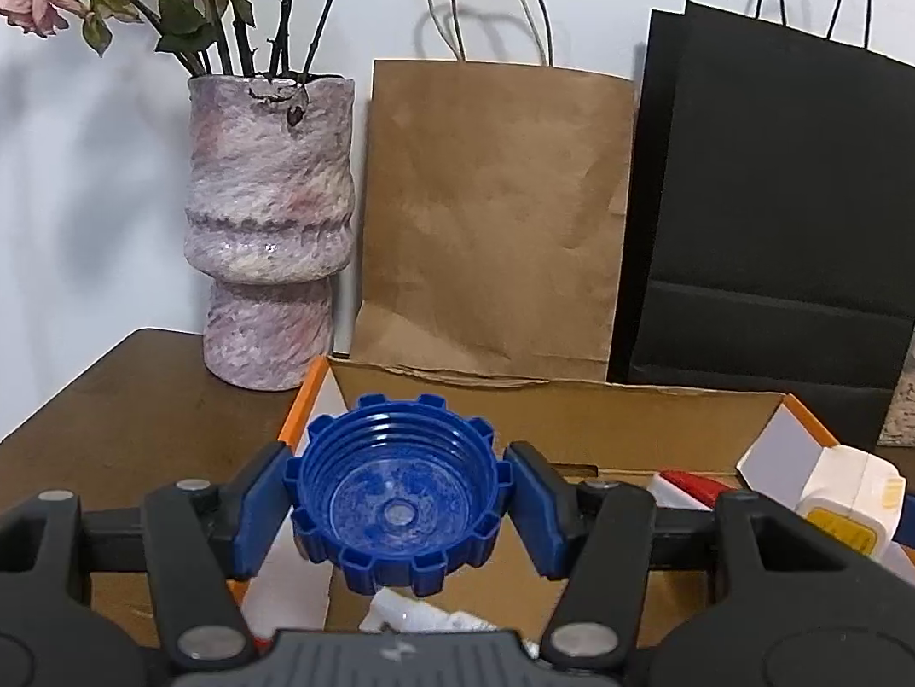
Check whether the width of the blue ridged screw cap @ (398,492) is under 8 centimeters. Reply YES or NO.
YES

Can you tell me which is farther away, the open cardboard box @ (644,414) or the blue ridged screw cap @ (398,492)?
Looking at the open cardboard box @ (644,414) and the blue ridged screw cap @ (398,492), the one further back is the open cardboard box.

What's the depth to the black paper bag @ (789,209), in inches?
The black paper bag @ (789,209) appears at a camera distance of 15.4 inches.

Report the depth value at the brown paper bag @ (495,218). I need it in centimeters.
From the viewpoint of this photo, the brown paper bag @ (495,218) is 46.5 centimeters away.

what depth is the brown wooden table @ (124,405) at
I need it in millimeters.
Seen from the camera, the brown wooden table @ (124,405) lies at a depth of 446 millimeters.

